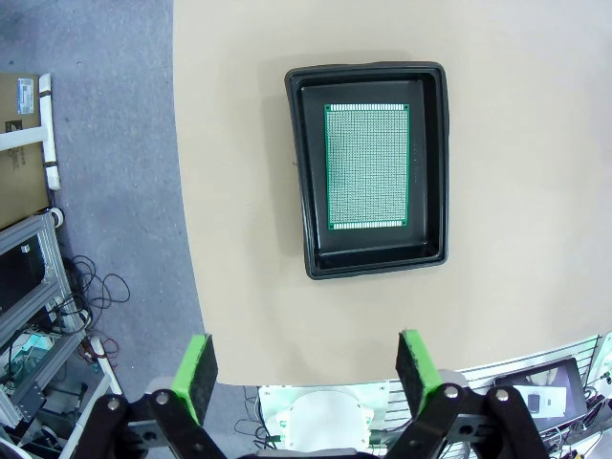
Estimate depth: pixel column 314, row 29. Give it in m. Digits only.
0.273
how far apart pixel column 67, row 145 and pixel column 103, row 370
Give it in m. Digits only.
1.145
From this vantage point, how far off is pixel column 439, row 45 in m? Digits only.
0.277
